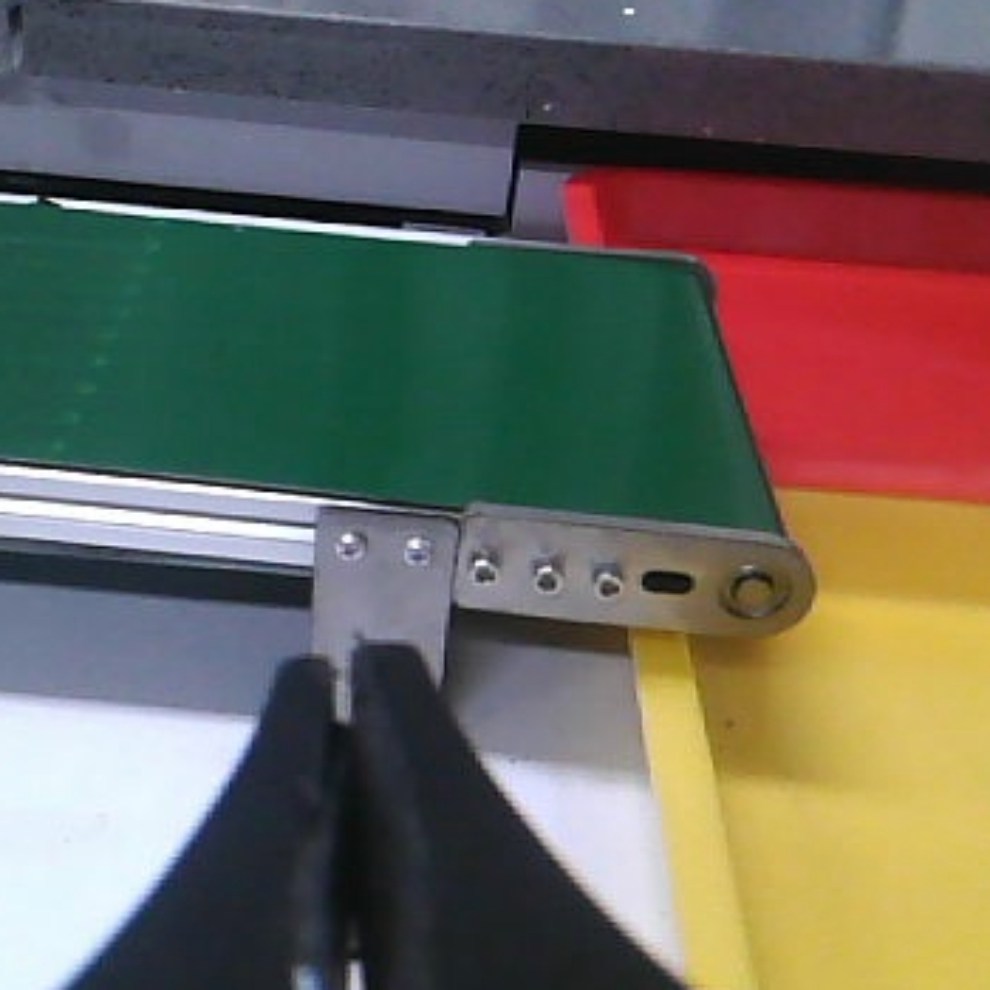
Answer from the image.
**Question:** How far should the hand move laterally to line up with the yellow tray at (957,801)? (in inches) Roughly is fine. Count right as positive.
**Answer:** 6

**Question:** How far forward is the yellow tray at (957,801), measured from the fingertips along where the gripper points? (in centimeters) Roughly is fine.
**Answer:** 18

